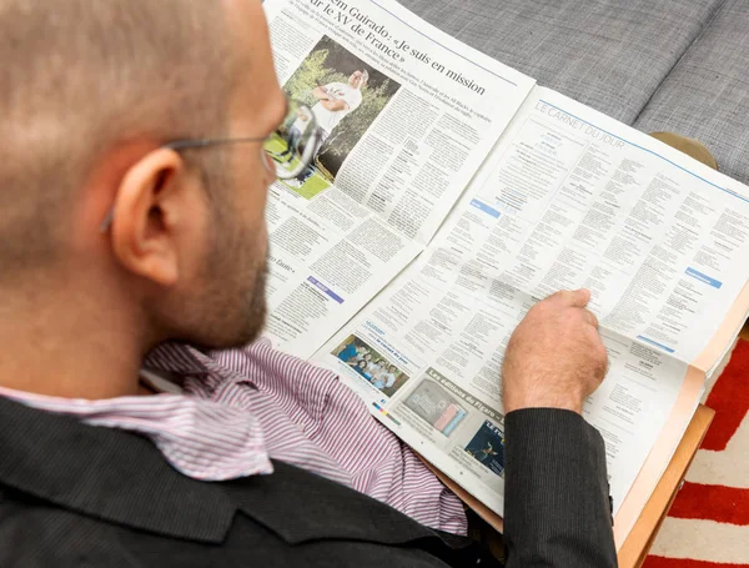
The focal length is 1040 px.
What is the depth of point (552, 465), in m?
0.56
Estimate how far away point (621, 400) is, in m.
0.61
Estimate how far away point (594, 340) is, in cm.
61.5
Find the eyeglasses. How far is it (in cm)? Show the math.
Pixel: (275, 146)
Edge pixels: (102, 221), (320, 131)
Apparent size = √((320 − 102)² + (221 − 131)²) = 236 px
True size ≈ 12.5 cm
Distance from the camera = focal length × true size ÷ apparent size = 1040 × 12.5 ÷ 236 = 55.1 cm
